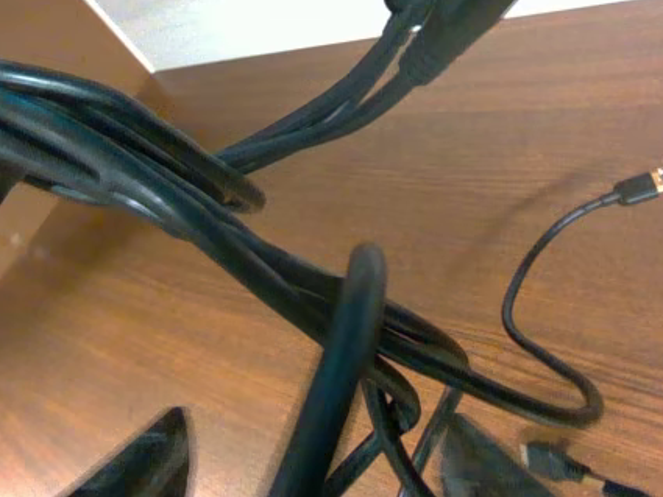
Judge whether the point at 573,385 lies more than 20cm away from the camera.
Yes.
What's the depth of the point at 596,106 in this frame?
46.6cm.
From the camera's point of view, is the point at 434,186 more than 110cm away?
No.
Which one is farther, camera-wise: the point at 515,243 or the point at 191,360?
The point at 191,360.
